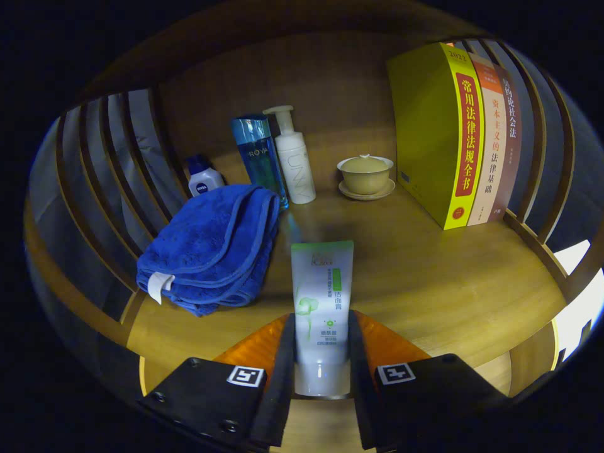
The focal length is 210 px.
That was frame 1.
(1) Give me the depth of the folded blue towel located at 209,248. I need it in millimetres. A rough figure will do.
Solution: 183mm
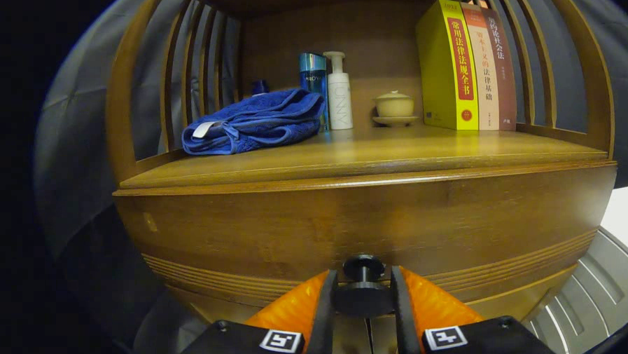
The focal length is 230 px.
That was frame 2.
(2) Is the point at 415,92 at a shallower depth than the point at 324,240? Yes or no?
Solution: no
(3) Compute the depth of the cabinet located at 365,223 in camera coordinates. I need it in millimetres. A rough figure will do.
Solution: 133mm
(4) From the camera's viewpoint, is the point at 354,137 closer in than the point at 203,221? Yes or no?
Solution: no
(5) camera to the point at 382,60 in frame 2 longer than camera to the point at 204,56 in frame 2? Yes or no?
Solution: yes
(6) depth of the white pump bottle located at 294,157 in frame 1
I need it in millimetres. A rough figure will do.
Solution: 283mm
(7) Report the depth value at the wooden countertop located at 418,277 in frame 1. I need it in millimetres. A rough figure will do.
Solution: 166mm
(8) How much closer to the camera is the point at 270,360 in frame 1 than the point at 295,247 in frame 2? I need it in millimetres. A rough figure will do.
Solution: 71mm
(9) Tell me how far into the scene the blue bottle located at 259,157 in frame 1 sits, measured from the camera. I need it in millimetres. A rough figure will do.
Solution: 267mm
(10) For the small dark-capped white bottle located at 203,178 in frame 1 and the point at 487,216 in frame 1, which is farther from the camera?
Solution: the small dark-capped white bottle located at 203,178 in frame 1
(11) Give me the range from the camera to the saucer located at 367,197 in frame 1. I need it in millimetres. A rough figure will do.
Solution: 283mm
